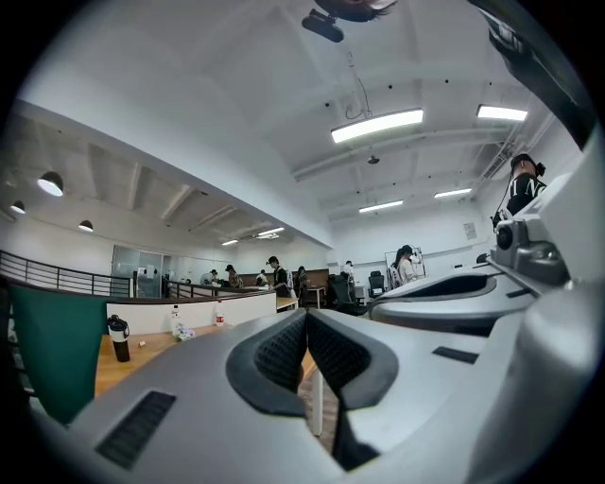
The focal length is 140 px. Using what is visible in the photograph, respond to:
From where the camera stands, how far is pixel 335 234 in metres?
5.02

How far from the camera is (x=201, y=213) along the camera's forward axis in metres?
4.37

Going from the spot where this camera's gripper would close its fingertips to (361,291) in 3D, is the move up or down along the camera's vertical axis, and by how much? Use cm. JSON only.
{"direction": "down", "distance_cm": 157.0}

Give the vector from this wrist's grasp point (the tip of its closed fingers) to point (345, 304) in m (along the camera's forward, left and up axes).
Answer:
(2.392, -0.828, -1.184)

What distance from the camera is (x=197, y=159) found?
115.2cm

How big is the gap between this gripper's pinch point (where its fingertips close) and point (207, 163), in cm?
178.1

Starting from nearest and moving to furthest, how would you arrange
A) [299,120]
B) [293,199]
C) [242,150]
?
[242,150], [299,120], [293,199]

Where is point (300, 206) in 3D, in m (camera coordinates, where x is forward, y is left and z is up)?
(3.119, 0.030, 0.747)

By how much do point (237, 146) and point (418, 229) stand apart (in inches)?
209.73

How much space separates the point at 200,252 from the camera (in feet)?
17.22

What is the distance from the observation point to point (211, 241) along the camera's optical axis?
5.46 metres

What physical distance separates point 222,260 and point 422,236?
24.523 ft

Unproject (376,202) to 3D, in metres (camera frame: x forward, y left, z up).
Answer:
(3.804, -2.196, 1.089)

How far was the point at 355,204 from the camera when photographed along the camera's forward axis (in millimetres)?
3972

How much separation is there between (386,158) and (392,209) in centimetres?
218.5

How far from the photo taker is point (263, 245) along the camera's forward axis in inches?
226.67

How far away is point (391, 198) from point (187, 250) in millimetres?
7475

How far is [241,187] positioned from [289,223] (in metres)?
1.16

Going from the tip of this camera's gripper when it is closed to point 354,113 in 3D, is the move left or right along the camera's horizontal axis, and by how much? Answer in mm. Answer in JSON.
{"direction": "right", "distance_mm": 844}

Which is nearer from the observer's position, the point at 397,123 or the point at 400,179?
the point at 397,123

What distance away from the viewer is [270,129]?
6.780 ft

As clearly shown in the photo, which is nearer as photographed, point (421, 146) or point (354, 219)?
point (421, 146)

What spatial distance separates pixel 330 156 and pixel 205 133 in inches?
91.46

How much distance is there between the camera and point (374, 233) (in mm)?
4500

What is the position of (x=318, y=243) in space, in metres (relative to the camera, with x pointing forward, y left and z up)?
(4.013, -0.472, -0.098)

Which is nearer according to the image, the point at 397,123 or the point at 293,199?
the point at 397,123

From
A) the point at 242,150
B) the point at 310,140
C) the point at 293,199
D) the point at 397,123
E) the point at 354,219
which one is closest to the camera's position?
the point at 397,123
